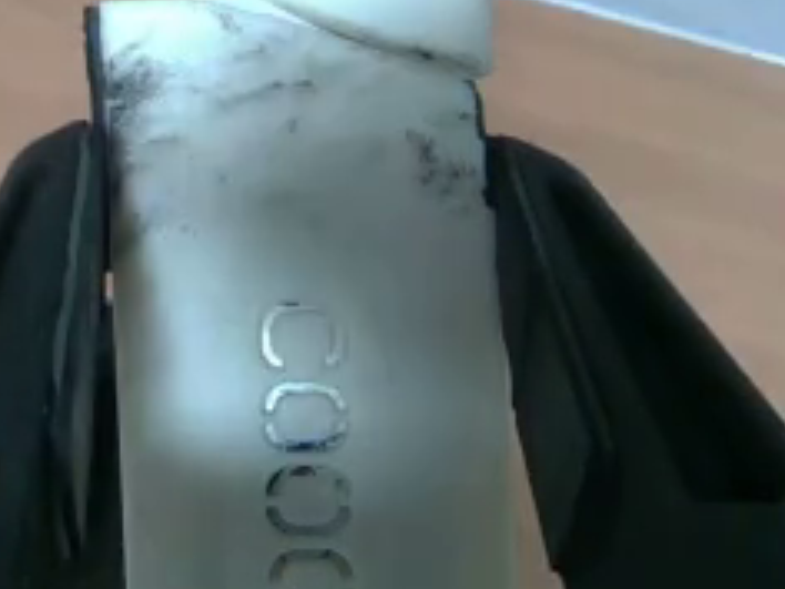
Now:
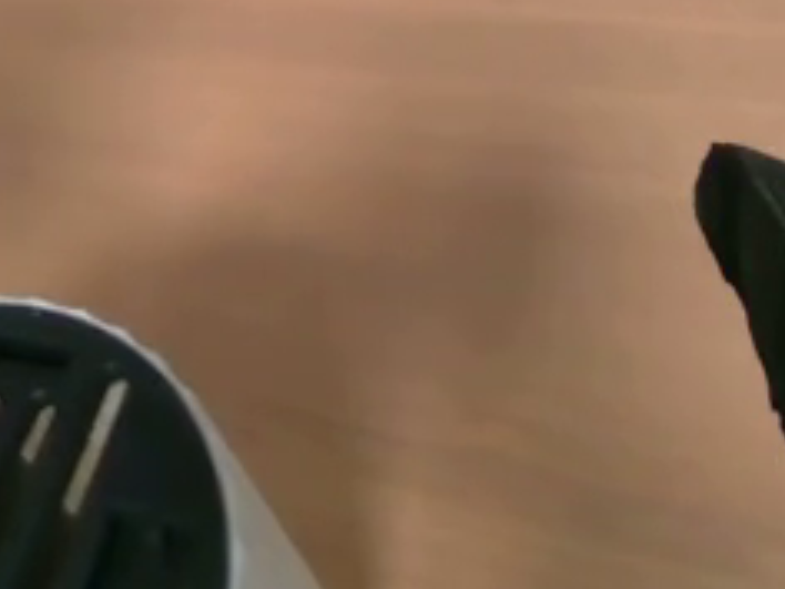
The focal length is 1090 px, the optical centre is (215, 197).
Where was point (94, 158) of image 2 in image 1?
hidden
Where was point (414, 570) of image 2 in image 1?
out of view
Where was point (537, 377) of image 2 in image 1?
hidden
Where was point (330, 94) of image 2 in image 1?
hidden
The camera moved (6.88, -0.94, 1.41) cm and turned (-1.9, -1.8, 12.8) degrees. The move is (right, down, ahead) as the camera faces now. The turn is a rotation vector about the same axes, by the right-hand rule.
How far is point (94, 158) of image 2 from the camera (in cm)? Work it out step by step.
Same point in image 1: hidden, so can't triangulate
Depth ≈ 58.6 cm
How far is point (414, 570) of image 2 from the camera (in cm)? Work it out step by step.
Same point in image 1: out of view, so can't triangulate
Depth ≈ 40.5 cm
